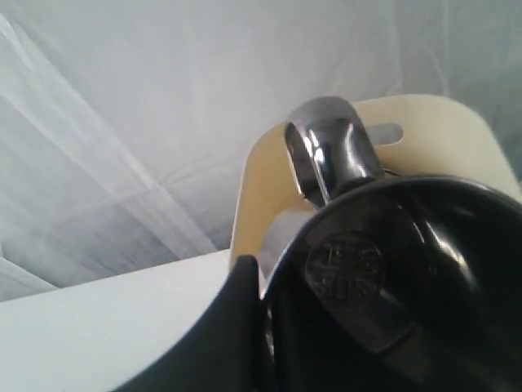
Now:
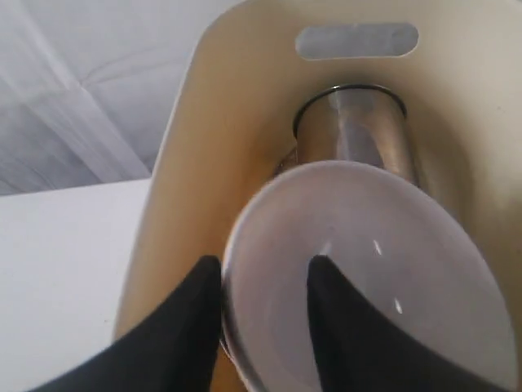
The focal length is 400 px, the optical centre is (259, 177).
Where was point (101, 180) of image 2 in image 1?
[176, 256]
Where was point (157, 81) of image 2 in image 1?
[215, 175]
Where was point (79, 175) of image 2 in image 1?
[157, 253]
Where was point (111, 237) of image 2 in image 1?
[192, 303]
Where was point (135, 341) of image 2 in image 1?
on the gripper
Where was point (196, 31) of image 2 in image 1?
[243, 138]
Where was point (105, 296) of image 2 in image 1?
hidden
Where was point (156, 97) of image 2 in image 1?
[215, 186]
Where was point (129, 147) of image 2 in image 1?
[196, 226]
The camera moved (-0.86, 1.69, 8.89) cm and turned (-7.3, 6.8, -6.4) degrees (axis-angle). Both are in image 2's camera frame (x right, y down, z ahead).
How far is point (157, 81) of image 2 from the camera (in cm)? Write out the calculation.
Same point in image 1: (215, 175)
Lens distortion: small
With the camera's turn undone = (215, 175) rotated by (7.3, -6.8, 6.4) degrees = (169, 115)
Shift in y = 115 - 81 = 34 px
Pixels from centre = 115 - 177 = -62 px
Depth = (focal length * move down - pixels from centre * move ahead) / shift = (400 * 1.69 - (-62) * 8.89) / 34 = (676 - (-551.18)) / 34 = 1227.18 / 34 = 36.1 cm
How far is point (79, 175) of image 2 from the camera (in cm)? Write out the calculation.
Same point in image 1: (157, 253)
Lens distortion: small
With the camera's turn undone = (157, 253) rotated by (7.3, -6.8, 6.4) degrees = (101, 188)
Shift in x = 101 - 79 = 22 px
Pixels from centre = 101 - 259 = -158 px
Depth = (focal length * move right - pixels from centre * move ahead) / shift = (400 * (-0.86) - (-158) * 8.89) / 22 = (-344 - (-1404.62)) / 22 = 1060.62 / 22 = 48.2 cm
